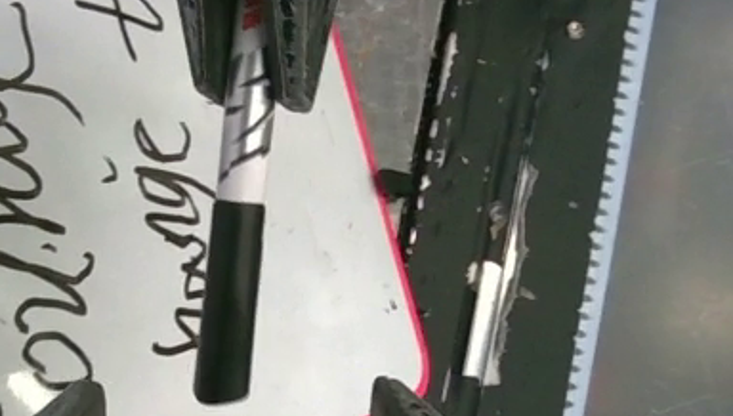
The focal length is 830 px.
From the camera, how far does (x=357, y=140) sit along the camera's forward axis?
18.43 inches

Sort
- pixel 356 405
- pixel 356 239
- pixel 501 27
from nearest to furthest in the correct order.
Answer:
pixel 356 405
pixel 356 239
pixel 501 27

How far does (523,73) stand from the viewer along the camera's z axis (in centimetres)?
53.9

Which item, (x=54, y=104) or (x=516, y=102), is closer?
(x=54, y=104)

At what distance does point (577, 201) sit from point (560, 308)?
0.067 m

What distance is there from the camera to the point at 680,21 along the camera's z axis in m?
0.576

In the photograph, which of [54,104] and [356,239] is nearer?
[54,104]

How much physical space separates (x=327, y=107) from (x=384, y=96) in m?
0.067

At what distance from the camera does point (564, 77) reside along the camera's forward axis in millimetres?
545

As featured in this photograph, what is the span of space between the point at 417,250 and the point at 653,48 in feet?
0.679

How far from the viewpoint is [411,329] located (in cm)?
45.9

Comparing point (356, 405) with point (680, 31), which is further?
point (680, 31)

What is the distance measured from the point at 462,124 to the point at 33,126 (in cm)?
29.4

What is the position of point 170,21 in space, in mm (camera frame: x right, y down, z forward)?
(-87, -82, 366)

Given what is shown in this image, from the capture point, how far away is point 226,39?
0.157m

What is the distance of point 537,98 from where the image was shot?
53.7cm

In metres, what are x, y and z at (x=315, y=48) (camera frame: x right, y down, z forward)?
(-0.010, -0.031, 0.165)

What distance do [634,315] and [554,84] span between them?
5.94 inches

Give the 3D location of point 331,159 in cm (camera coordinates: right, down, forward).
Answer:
(-2.0, -2.5, 44.0)

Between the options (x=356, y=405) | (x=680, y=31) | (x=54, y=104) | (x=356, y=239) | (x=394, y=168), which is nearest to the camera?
(x=54, y=104)

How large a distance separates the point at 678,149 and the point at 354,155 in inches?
8.89

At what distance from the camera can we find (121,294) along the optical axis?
0.980 ft

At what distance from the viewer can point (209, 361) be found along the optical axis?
164mm
